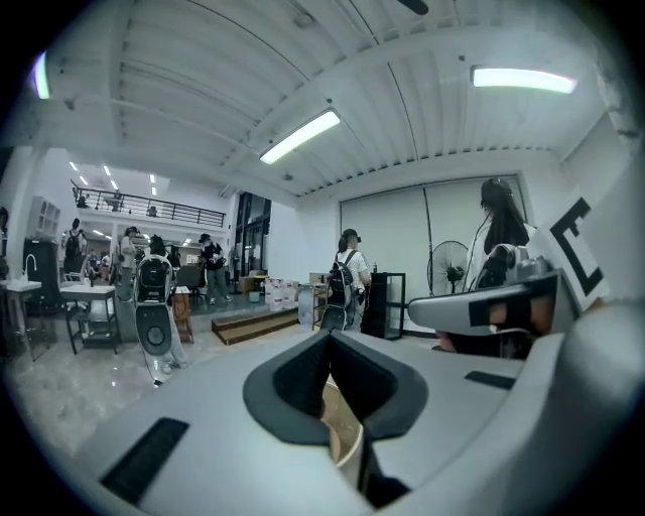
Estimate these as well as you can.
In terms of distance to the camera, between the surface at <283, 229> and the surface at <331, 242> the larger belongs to the surface at <283, 229>.
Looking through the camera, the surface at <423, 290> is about 2.22 m away.
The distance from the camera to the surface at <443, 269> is 1.58 m.
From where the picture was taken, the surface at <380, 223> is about 2.74 m away.
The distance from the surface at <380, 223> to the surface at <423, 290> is 1.43 m.
